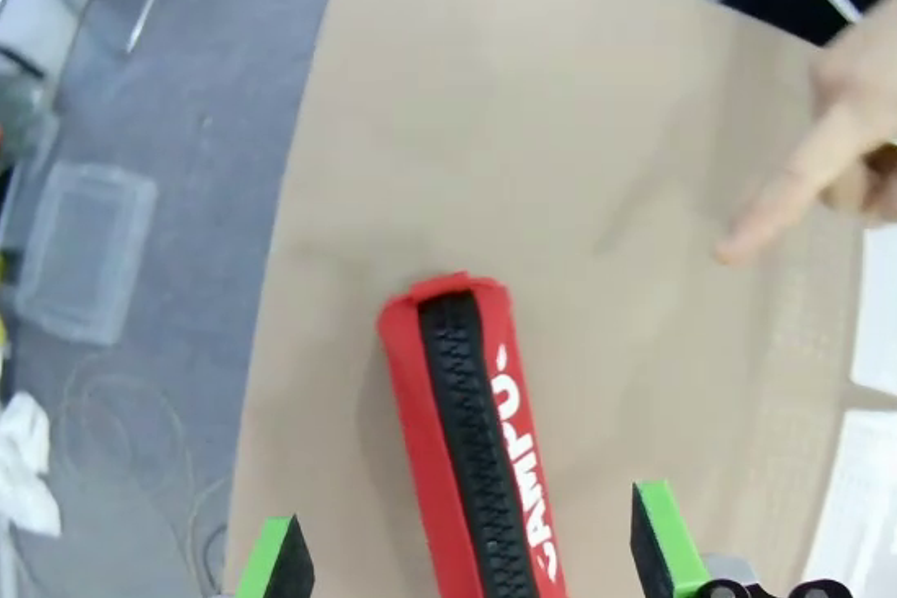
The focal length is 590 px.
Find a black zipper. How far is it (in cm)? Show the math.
Location: (448, 317)
Opposite edges: (459, 487), (513, 475)
Span in pixels = √((513 − 459)² + (487 − 475)²) = 55 px
Actual span ≈ 2.5 cm
Distance = focal length × actual span / span in pixels = 590 × 2.5 / 55 = 26.8 cm
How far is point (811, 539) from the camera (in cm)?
37.0
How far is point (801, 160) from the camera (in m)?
0.188
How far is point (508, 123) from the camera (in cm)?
35.7
